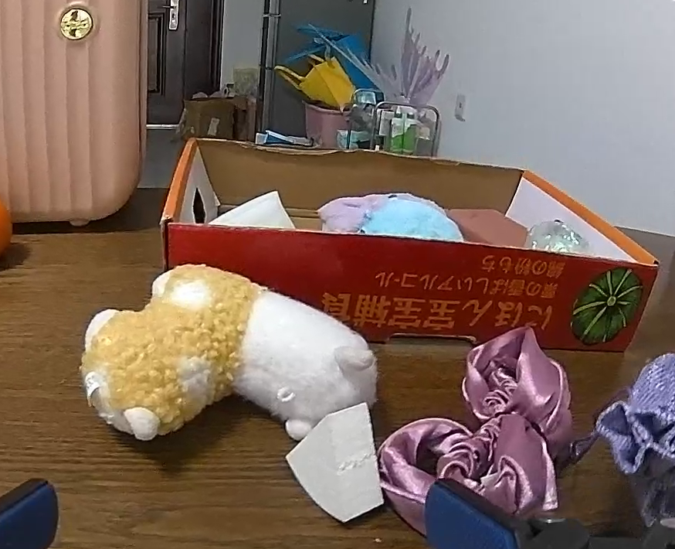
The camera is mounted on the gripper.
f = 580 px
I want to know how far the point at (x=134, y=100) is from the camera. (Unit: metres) approximately 0.438 m
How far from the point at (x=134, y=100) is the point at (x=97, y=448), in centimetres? approximately 30.7 cm
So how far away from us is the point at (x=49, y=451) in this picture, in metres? approximately 0.226 m
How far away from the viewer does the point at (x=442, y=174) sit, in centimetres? approximately 54.7 cm
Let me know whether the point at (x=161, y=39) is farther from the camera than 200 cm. yes
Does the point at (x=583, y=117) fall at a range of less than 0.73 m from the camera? no
